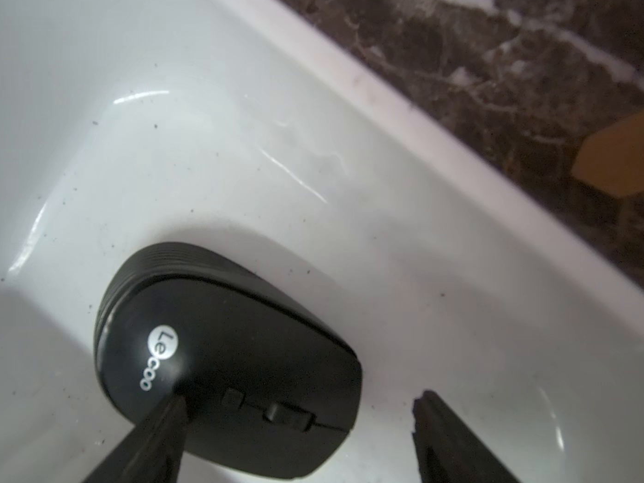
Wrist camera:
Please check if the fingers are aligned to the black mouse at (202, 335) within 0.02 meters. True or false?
false
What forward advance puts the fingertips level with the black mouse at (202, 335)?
0.4 inches
